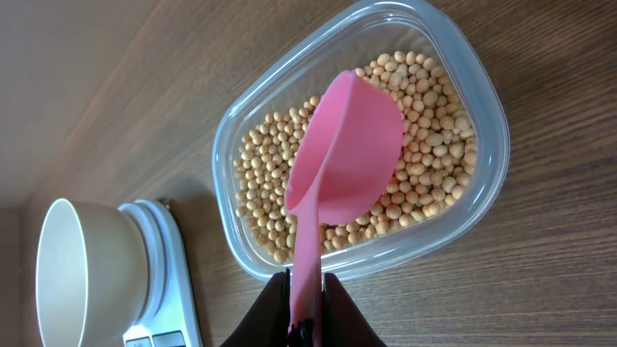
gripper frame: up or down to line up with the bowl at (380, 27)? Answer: Up
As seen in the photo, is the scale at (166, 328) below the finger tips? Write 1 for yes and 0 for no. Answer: 1
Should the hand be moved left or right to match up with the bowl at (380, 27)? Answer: Right
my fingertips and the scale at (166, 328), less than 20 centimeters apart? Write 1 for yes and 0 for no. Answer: 0
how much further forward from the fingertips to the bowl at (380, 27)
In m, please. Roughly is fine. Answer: About 0.09 meters
